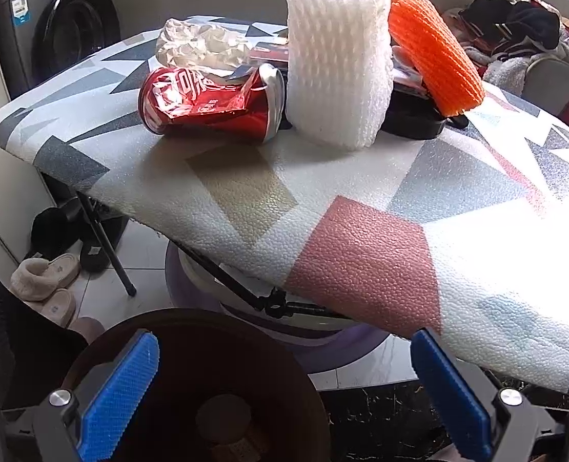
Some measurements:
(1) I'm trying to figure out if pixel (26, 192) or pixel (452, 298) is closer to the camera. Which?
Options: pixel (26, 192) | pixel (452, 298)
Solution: pixel (452, 298)
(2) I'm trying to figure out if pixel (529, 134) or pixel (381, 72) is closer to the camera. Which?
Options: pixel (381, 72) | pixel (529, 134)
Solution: pixel (381, 72)
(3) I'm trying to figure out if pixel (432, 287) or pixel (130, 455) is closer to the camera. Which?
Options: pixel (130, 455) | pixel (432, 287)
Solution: pixel (432, 287)
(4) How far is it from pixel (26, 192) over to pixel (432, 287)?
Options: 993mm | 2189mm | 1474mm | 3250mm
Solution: 993mm
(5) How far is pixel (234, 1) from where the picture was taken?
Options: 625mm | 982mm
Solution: 982mm
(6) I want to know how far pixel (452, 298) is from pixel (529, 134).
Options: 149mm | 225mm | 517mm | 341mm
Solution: 341mm
